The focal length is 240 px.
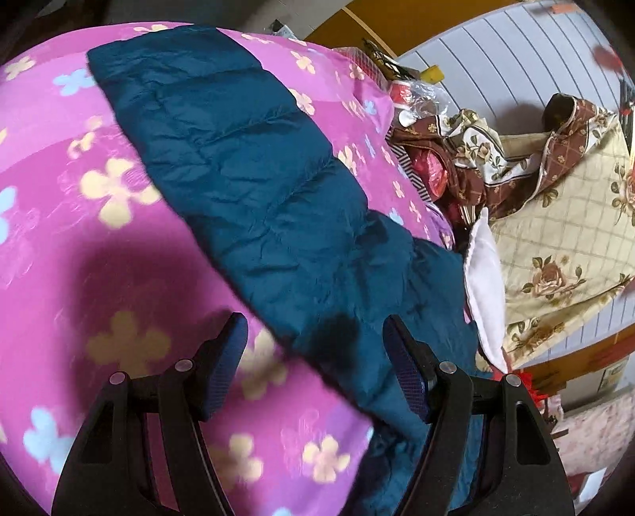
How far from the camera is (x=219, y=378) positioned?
7.7 centimetres

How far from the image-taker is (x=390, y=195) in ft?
1.187

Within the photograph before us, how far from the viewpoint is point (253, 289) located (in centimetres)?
13.4

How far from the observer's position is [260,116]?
0.166 meters

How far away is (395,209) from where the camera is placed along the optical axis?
357mm

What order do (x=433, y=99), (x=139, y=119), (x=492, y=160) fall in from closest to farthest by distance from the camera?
(x=139, y=119) < (x=433, y=99) < (x=492, y=160)

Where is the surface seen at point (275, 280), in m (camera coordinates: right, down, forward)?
(-0.023, 0.012, 0.140)

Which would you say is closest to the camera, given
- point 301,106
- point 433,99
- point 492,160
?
point 301,106

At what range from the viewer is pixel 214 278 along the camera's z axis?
133mm

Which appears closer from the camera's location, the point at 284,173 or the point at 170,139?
the point at 170,139

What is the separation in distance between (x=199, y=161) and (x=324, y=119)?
0.642 feet

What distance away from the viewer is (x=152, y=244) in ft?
0.365

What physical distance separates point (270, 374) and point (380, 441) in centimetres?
13.4

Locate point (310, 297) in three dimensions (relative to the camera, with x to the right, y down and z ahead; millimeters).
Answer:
(-3, 23, 150)

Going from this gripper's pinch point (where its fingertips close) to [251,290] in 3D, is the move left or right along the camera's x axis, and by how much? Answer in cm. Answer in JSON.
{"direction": "left", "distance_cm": 3.5}

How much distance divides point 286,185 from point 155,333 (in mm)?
124

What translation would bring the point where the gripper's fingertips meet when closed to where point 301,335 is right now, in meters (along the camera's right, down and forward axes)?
(-0.008, 0.011, 0.012)

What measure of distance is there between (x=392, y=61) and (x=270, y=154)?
0.686 metres

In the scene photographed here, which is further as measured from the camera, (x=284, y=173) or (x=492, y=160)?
(x=492, y=160)

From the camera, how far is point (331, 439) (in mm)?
148

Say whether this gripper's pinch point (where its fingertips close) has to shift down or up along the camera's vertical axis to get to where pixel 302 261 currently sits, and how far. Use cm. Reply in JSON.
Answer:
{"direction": "up", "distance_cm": 3.4}

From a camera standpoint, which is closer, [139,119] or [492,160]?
[139,119]

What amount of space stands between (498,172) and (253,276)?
2.745ft

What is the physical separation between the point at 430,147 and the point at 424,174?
0.077 m

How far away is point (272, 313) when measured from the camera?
0.453ft

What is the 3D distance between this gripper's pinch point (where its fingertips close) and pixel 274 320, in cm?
2.5

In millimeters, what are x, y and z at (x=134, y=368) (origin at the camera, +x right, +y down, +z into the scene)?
(-86, 52, 85)
